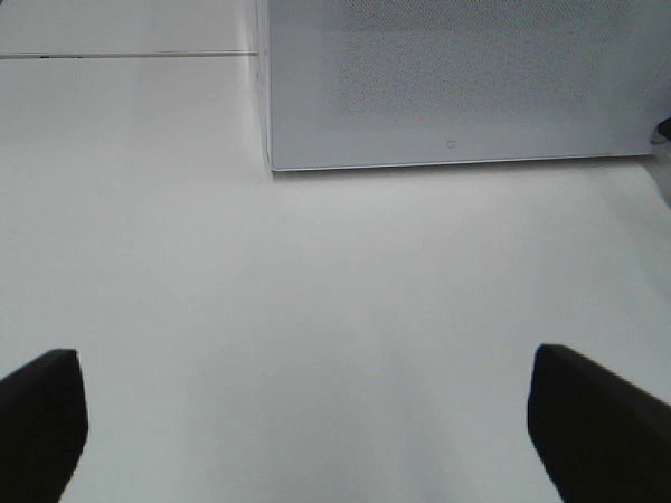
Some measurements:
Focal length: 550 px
How much up-down offset separates the microwave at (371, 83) from the TCP's approach line in the tool frame? Roughly is fine. Reply in plain English. Just 0.04 m up.
How far apart sideways are the gripper tips and the microwave, and in what direction? Roughly is fine. Reply in plain English. Looks like 0.05 m to the right.
How much does the wrist need to advance for the fingertips to be even with the microwave? Roughly is fine. Reply in plain English. Estimated 0.35 m.
